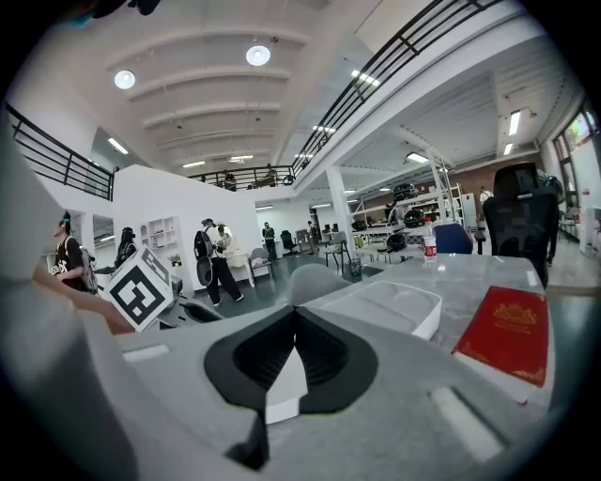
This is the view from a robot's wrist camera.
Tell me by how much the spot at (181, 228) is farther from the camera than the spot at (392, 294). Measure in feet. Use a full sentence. Relative to the camera, the spot at (181, 228) is deeper than the spot at (392, 294) by 8.2 ft.
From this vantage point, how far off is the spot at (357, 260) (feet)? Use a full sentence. From the lens, the spot at (357, 260) is about 8.2 ft away.
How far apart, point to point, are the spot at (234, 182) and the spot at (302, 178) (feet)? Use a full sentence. The real-world distance between the spot at (234, 182) and the spot at (302, 178) is approximately 9.4 ft.
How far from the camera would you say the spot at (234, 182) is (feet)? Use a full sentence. From the lens, the spot at (234, 182) is about 17.3 ft away.
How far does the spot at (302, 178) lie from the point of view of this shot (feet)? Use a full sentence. The range from the camera to the spot at (302, 178) is 14.9 ft.
